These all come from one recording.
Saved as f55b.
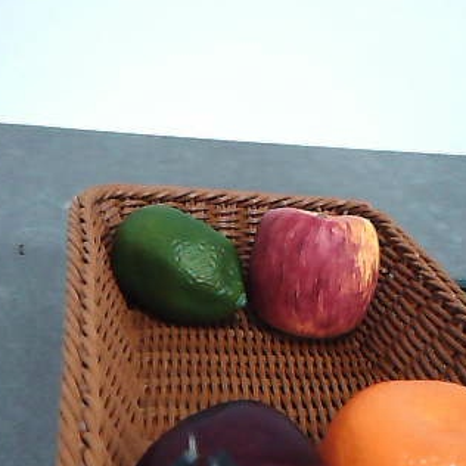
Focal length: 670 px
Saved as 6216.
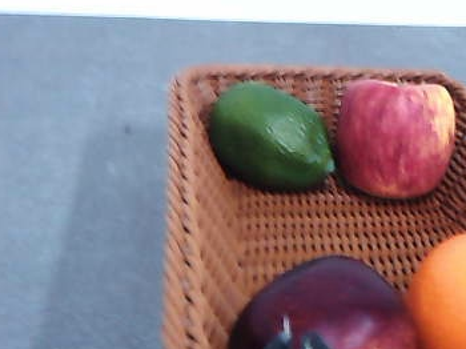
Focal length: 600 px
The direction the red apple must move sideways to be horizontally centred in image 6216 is left.
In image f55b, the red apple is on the right.
